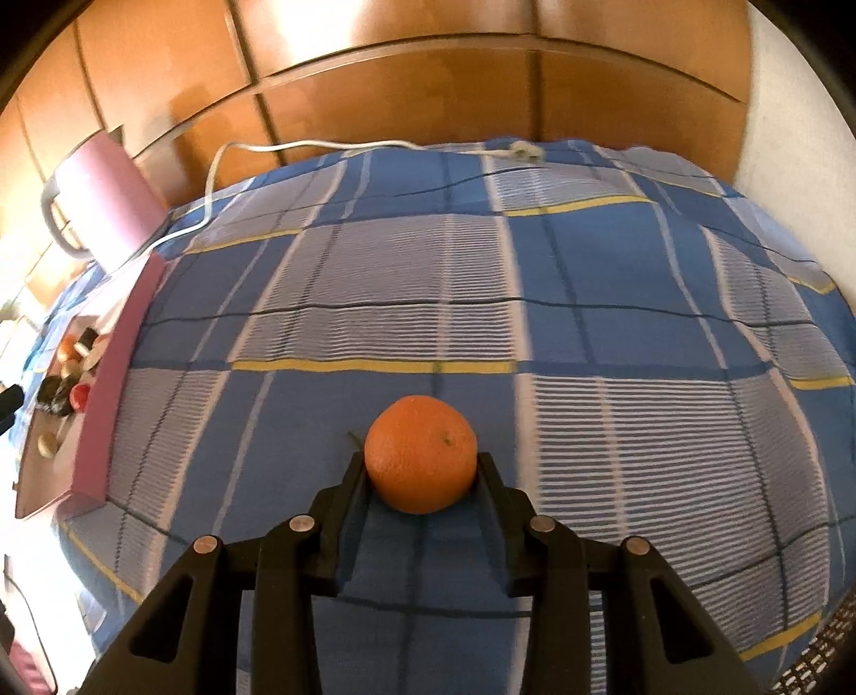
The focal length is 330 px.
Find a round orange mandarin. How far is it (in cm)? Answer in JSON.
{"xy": [421, 460], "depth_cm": 10.1}
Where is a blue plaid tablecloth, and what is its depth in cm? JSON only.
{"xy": [535, 268], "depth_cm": 19.6}
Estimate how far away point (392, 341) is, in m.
0.175
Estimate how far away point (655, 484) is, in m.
0.109
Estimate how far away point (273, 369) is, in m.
0.175
